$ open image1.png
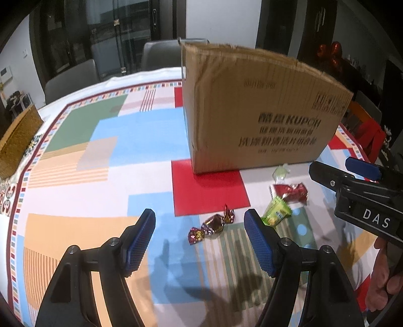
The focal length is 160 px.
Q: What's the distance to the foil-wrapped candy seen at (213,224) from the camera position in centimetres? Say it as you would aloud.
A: fifteen centimetres
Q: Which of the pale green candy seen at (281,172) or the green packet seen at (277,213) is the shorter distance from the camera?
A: the green packet
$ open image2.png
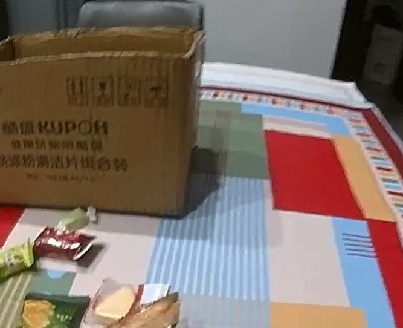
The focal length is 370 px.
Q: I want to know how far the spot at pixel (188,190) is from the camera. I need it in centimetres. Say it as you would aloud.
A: thirty-nine centimetres
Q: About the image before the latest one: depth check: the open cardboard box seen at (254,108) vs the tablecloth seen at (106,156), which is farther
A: the tablecloth
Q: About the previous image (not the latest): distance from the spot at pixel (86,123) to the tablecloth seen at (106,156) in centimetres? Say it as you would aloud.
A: seventeen centimetres
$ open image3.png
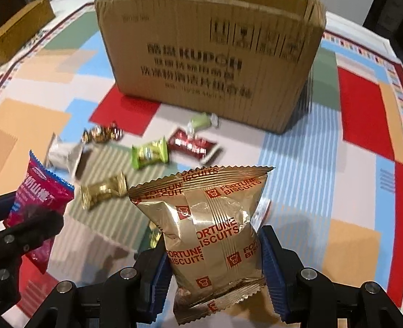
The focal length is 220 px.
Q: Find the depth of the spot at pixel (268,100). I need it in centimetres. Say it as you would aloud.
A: twenty-two centimetres
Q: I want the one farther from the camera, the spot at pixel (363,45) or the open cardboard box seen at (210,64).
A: the spot at pixel (363,45)
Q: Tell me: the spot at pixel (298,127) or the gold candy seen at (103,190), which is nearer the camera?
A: the gold candy seen at (103,190)
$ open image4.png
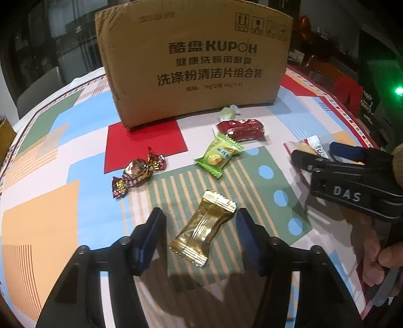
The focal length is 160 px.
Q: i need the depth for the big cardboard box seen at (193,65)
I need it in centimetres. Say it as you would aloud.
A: fourteen centimetres
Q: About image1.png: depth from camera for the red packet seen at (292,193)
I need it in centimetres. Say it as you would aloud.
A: eighteen centimetres
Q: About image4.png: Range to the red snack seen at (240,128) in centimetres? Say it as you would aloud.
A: sixteen centimetres
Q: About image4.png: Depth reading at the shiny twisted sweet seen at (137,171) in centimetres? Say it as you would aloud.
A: thirteen centimetres
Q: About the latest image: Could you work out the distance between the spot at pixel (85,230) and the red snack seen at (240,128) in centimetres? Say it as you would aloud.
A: nineteen centimetres
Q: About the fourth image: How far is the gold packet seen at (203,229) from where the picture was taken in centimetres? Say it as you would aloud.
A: eleven centimetres
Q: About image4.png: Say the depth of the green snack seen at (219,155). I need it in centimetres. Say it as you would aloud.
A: fourteen centimetres
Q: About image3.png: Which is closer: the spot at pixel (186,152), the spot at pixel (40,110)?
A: the spot at pixel (186,152)
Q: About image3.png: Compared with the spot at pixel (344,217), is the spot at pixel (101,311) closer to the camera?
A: yes
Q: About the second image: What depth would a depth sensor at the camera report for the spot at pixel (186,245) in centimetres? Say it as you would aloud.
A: thirty-two centimetres
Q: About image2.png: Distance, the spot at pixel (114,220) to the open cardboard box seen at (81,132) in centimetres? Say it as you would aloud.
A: nine centimetres
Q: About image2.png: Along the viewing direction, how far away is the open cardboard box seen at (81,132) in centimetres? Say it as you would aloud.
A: thirty centimetres
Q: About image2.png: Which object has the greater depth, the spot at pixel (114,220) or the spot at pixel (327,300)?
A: the spot at pixel (114,220)
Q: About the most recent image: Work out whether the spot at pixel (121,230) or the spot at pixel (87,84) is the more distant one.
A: the spot at pixel (87,84)
